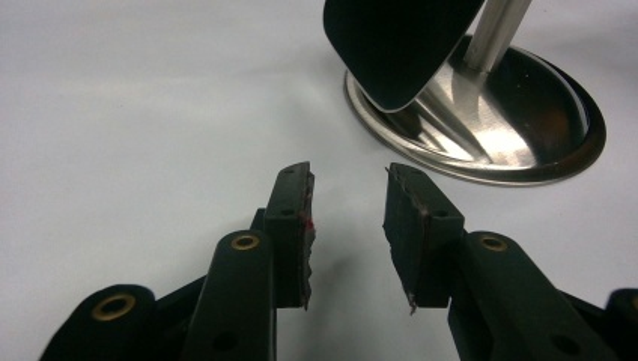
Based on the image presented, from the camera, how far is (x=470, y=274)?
6.4cm

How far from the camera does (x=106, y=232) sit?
0.129 metres

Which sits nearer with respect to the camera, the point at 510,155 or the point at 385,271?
the point at 385,271

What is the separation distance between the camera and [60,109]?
176mm

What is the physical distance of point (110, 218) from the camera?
0.133 meters

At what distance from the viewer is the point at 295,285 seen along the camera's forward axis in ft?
0.249

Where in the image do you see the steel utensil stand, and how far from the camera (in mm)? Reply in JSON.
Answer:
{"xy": [510, 119], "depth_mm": 170}

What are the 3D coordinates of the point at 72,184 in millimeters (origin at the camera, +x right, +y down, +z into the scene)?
(-110, 1, 144)

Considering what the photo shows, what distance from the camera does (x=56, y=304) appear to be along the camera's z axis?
11.1 centimetres

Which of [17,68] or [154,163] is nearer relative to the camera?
[154,163]

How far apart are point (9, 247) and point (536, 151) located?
23.2cm

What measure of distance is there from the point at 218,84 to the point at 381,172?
11.2cm

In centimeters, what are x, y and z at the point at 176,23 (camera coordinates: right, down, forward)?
(-10.7, -11.8, 24.3)

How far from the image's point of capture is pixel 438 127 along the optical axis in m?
0.166

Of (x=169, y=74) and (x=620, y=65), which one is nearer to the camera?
(x=169, y=74)

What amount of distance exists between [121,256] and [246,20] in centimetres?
19.8

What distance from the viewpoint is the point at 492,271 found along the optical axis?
6.0 cm

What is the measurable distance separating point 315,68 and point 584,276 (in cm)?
17.3
